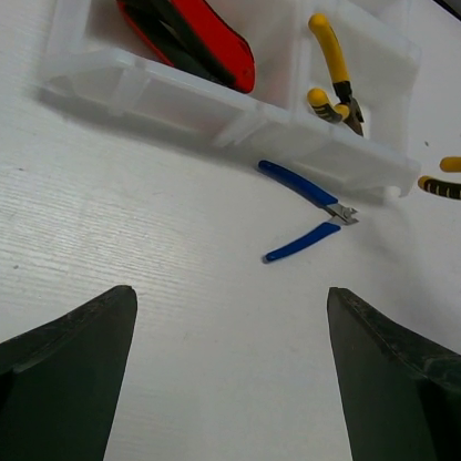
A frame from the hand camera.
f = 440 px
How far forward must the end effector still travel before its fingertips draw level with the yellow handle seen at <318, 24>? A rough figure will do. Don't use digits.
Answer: twenty-six centimetres
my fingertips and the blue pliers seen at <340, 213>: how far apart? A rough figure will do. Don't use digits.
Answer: thirty centimetres
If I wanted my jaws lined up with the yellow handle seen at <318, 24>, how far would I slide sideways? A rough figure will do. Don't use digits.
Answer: right six centimetres
